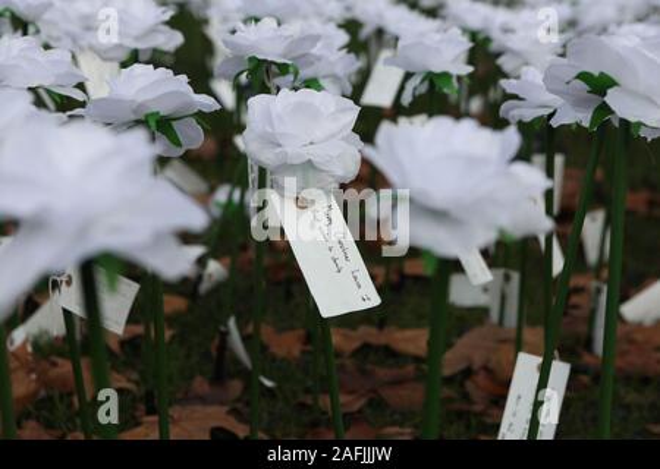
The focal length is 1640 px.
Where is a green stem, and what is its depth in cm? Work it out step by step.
Pixel: (613, 282)
Edge pixels: (605, 437), (625, 120)
Span in the image = √((625 - 605)² + (437 - 120)²) = 318 px
Actual span ≈ 23.0 cm
Distance = focal length · actual span / span in the image = 1640 · 23.0 / 318 = 118.6 cm
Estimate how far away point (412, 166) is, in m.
0.92
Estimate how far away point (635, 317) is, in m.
1.87
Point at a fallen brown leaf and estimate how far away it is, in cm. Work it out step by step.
Pixel: (189, 424)
Edge pixels: (121, 436), (247, 425)
Span in the image = √((247 - 121)² + (436 - 425)²) = 126 px
Actual span ≈ 11.5 cm
Distance = focal length · actual span / span in the image = 1640 · 11.5 / 126 = 149.7 cm
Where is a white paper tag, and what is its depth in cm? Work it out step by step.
Pixel: (326, 255)
Edge pixels: (275, 191), (358, 309)
Span in the image = √((358 - 275)² + (309 - 191)²) = 144 px
Actual span ≈ 10.3 cm
Distance = focal length · actual span / span in the image = 1640 · 10.3 / 144 = 117.3 cm
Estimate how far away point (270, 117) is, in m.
1.18
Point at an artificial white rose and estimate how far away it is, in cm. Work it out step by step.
Pixel: (461, 183)
Edge pixels: (376, 139), (550, 227)
Span in the image = √((550 - 376)² + (227 - 139)²) = 195 px
Actual span ≈ 10.9 cm
Distance = focal length · actual span / span in the image = 1640 · 10.9 / 195 = 91.7 cm
